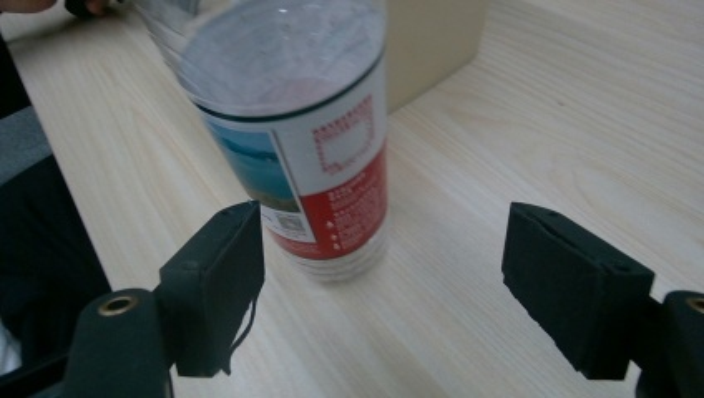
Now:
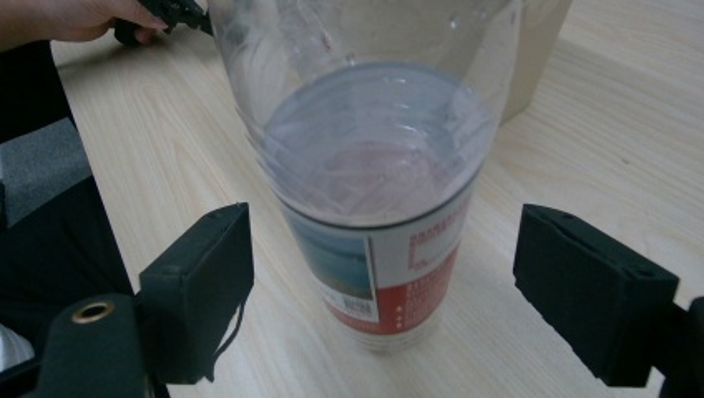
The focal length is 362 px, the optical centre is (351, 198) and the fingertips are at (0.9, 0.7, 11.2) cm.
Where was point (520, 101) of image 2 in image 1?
[464, 52]
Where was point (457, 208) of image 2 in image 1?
[356, 105]
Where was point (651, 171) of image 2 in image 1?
[583, 111]
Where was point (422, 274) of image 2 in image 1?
[341, 181]
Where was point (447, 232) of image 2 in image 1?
[354, 133]
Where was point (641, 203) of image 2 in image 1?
[572, 139]
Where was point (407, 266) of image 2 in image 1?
[321, 168]
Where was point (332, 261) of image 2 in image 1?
[252, 166]
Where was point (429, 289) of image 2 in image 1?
[355, 202]
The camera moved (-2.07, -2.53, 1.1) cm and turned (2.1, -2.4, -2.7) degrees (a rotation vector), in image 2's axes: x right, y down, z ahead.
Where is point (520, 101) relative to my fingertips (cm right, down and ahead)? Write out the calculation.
Match in image 1: (464, 52)
Lens distortion: small
Without the rotation = (464, 52) rotated by (-2.1, 2.4, 2.7) degrees = (486, 71)
Parallax in x = 486 - 520 = -34 px
Pixels from centre = 486 - 351 = 135 px
Depth = (focal length * move right - pixels from centre * move ahead) / parallax = (362 * (-2.07) - 135 * 1.1) / (-34) = (-749.34 - 148.5) / (-34) = -897.84 / (-34) = 26.4 cm
Right of the camera = (x - centre x) * depth / focal length = (520 - 351) * 26.4 / 362 = 12.3 cm
Down from the camera = (y - centre y) * depth / focal length = (101 - 198) * 26.4 / 362 = -7.1 cm
Offset = (right, down, depth) - fingertips = (12.3, -7.1, 26.4) - (0.9, 0.7, 11.2) = (11.4, -7.8, 15.2) cm
Is that point where the fingertips would close? no
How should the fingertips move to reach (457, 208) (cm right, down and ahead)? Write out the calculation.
Match in image 1: (356, 105)
Lens distortion: small
Without the rotation = (356, 105) rotated by (-2.1, 2.4, 2.7) degrees = (375, 120)
Parallax in y = 120 - 208 = -88 px
Pixels from centre = 120 - 198 = -78 px
Depth = (focal length * move down - pixels from centre * move ahead) / parallax = (362 * (-2.53) - (-78) * 1.1) / (-88) = (-915.86 - (-85.8)) / (-88) = -830.06 / (-88) = 9.4 cm
Right of the camera = (x - centre x) * depth / focal length = (457 - 351) * 9.4 / 362 = 2.8 cm
Down from the camera = (y - centre y) * depth / focal length = (208 - 198) * 9.4 / 362 = 0.3 cm
Offset = (right, down, depth) - fingertips = (2.8, 0.3, 9.4) - (0.9, 0.7, 11.2) = (1.9, -0.4, -1.8) cm
Is that point where the fingertips would close? yes
